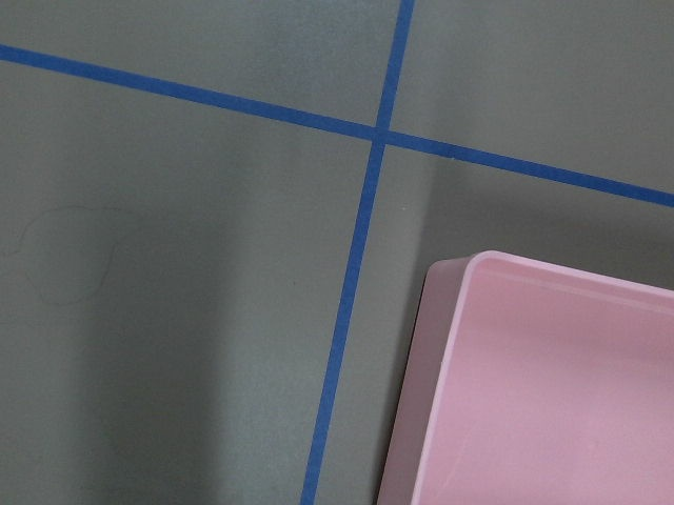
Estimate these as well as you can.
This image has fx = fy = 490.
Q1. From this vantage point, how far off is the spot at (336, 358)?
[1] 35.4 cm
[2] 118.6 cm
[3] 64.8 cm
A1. 1

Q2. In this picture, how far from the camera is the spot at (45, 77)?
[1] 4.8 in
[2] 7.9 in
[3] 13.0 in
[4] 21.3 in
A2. 3

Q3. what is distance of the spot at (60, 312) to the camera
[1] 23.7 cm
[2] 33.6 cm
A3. 2

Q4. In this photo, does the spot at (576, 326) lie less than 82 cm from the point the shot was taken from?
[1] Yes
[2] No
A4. 1

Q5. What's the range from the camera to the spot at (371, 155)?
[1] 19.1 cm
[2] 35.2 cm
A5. 2

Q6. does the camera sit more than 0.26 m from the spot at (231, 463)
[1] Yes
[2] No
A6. 1

